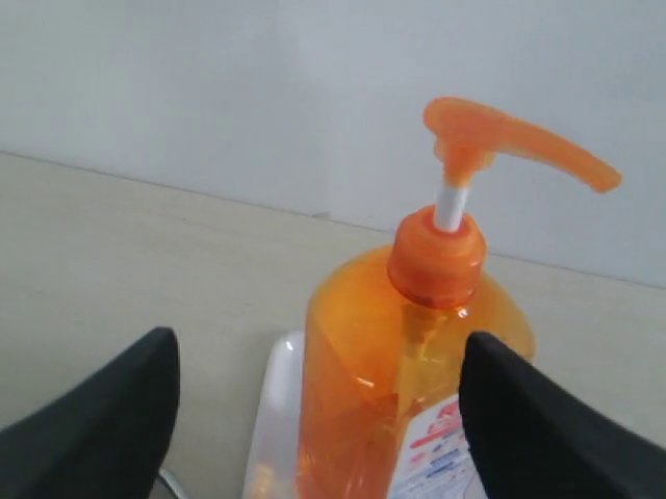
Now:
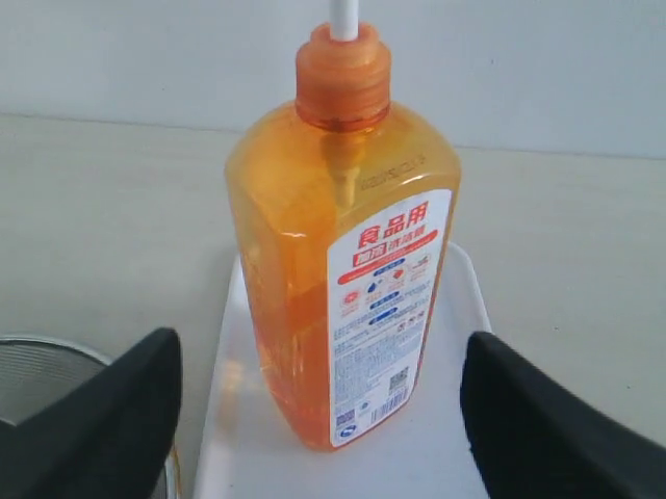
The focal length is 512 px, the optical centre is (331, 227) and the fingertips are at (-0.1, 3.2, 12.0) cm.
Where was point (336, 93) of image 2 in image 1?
[432, 276]
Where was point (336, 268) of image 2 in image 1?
[412, 435]
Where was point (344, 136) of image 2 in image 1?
[434, 312]
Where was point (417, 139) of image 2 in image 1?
[499, 318]
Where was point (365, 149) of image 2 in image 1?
[452, 325]
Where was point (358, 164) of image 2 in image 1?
[444, 340]
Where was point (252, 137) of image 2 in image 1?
[338, 280]
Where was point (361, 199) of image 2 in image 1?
[446, 376]
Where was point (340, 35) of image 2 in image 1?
[444, 226]
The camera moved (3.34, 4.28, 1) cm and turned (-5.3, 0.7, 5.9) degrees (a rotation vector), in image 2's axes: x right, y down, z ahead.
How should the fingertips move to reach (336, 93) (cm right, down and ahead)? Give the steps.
In image 1: (432, 276)
Lens distortion: small
Without the rotation = (432, 276) rotated by (5.3, -0.7, -5.9) degrees = (427, 218)
Disparity in y = 218 - 93 = 125 px
Pixels from centre = 218 - 227 = -9 px
Depth = (focal length * move down - pixels from centre * move ahead) / disparity = (512 * 4.28 - (-9) * 1) / 125 = (2191.36 - (-9)) / 125 = 2200.36 / 125 = 17.6 cm
Right of the camera = (x - centre x) * depth / focal length = (336 - 331) * 17.6 / 512 = 0.2 cm
Down from the camera = (y - centre y) * depth / focal length = (93 - 227) * 17.6 / 512 = -4.6 cm
From the fingertips = (right, down, depth) - fingertips = (0.2, -4.6, 17.6) - (-0.1, 3.2, 12.0) = (0.3, -7.8, 5.6) cm
Between the fingers? no
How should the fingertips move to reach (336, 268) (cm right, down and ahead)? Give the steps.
In image 1: (412, 435)
Lens distortion: small
Without the rotation = (412, 435) rotated by (5.3, -0.7, -5.9) degrees = (421, 373)
Disparity in y = 373 - 268 = 105 px
Pixels from centre = 373 - 227 = 146 px
Depth = (focal length * move down - pixels from centre * move ahead) / disparity = (512 * 4.28 - 146 * 1) / 105 = (2191.36 - 146) / 105 = 2045.36 / 105 = 19.5 cm
Right of the camera = (x - centre x) * depth / focal length = (336 - 331) * 19.5 / 512 = 0.2 cm
Down from the camera = (y - centre y) * depth / focal length = (268 - 227) * 19.5 / 512 = 1.6 cm
From the fingertips = (right, down, depth) - fingertips = (0.2, 1.6, 19.5) - (-0.1, 3.2, 12.0) = (0.3, -1.6, 7.5) cm
Between the fingers? no
